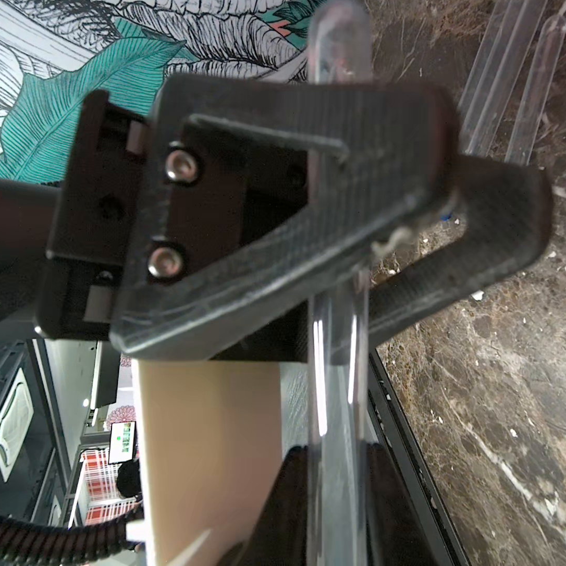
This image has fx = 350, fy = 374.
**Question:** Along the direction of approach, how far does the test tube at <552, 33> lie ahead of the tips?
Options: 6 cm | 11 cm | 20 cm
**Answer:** 20 cm

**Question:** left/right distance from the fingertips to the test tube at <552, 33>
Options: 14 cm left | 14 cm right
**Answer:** 14 cm right

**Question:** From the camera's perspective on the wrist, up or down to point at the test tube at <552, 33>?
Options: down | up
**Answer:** up

